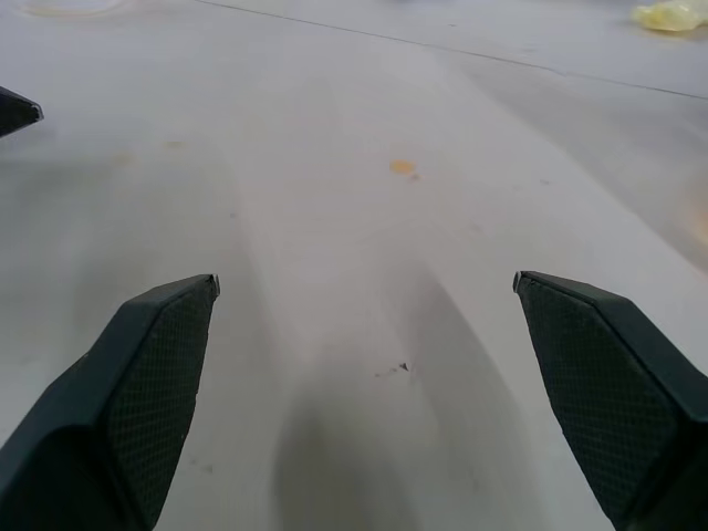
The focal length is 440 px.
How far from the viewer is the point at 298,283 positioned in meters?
0.143

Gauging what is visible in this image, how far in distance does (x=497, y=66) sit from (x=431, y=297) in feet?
0.787

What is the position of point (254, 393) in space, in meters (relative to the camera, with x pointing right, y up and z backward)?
(-0.024, -0.033, -0.111)

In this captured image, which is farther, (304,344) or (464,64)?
(464,64)

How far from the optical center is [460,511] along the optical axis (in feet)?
0.306

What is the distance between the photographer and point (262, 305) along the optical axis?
0.135 meters

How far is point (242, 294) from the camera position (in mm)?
138

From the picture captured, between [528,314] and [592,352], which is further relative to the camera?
[528,314]

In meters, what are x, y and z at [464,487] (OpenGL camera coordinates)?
(0.026, -0.050, -0.097)

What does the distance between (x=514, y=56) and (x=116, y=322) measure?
347 millimetres

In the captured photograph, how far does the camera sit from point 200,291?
91 mm

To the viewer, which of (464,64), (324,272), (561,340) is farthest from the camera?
(464,64)

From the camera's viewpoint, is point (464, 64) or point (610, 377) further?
point (464, 64)

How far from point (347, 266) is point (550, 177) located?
0.368ft

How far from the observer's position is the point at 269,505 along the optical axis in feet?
0.303

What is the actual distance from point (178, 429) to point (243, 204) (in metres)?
0.112

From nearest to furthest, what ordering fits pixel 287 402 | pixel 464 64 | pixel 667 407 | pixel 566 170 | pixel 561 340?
pixel 667 407, pixel 561 340, pixel 287 402, pixel 566 170, pixel 464 64

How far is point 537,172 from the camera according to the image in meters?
0.201

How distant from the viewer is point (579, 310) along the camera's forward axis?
7.8 cm

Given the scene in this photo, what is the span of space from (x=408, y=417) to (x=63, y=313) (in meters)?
0.105

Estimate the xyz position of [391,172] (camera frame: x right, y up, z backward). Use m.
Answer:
(0.020, 0.042, -0.197)

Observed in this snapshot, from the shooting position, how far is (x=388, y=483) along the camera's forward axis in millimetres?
98
